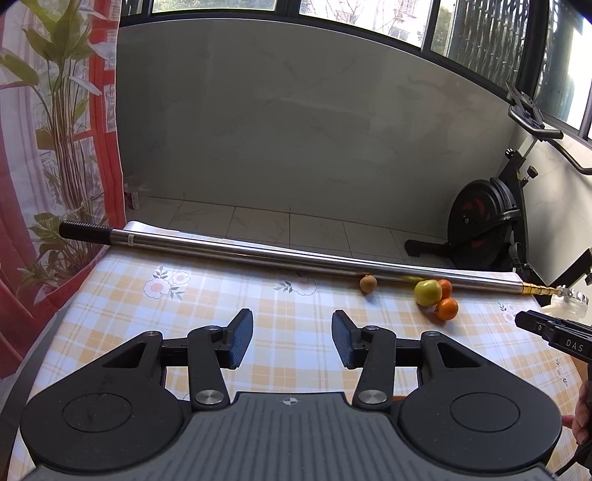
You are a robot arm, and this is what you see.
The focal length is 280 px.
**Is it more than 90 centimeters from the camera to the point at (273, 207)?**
yes

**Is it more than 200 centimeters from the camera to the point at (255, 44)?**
no

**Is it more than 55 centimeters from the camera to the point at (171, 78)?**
yes

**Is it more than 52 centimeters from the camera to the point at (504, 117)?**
yes

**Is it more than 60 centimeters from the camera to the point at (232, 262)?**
no

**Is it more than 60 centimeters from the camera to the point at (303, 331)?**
no

